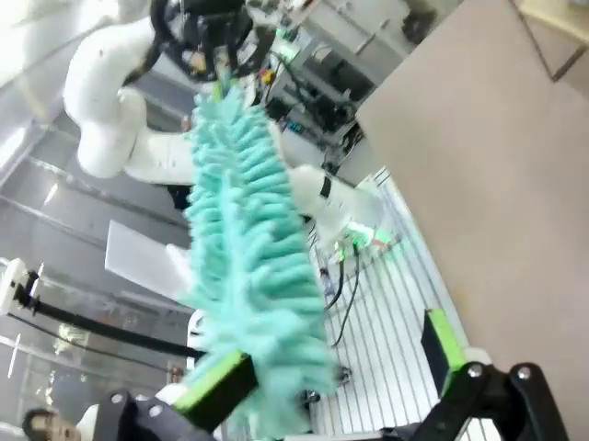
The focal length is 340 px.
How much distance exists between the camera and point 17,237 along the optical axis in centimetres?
230.2

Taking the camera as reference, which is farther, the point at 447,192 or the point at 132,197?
the point at 132,197

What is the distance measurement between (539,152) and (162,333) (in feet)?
9.66

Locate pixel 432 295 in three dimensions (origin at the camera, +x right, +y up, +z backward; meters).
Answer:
(0.283, -0.129, -0.615)

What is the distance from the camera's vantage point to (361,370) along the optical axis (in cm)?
69.8

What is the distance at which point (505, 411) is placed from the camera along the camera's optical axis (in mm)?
77

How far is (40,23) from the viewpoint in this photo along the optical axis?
1850mm

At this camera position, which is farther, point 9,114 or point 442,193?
point 9,114

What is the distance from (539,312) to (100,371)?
2698 mm

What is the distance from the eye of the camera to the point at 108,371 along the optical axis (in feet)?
7.08

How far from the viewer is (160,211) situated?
3.40 m

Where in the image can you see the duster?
(253, 247)

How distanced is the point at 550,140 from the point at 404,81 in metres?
0.41

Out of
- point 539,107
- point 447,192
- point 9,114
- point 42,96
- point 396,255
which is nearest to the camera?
point 539,107

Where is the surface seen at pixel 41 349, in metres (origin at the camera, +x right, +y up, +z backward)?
(-1.857, -0.899, -1.917)

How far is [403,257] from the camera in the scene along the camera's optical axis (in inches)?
28.23

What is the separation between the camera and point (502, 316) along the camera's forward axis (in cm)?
37.1
